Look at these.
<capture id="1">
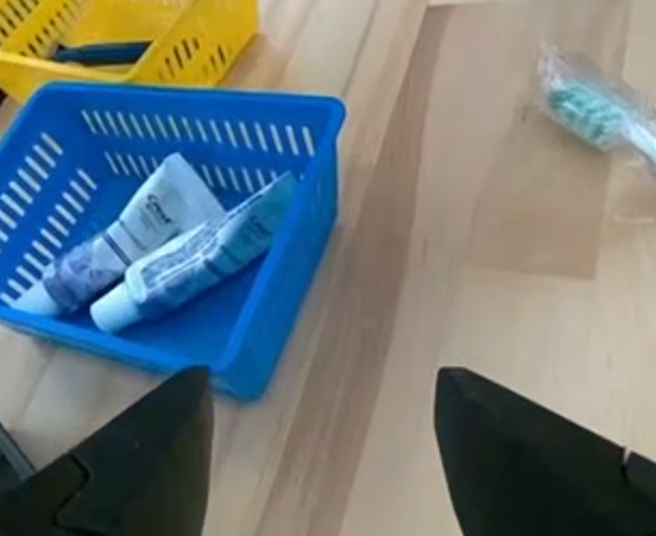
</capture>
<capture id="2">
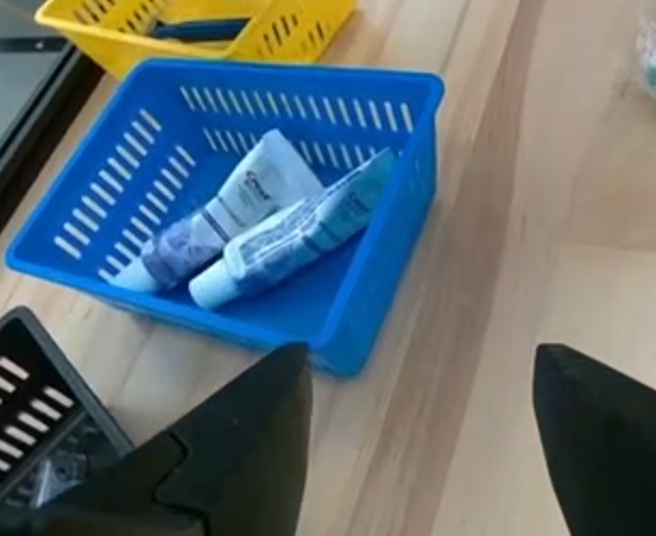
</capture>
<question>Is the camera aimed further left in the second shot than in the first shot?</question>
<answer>Yes.</answer>
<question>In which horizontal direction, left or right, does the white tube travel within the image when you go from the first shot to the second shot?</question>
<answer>Right.</answer>
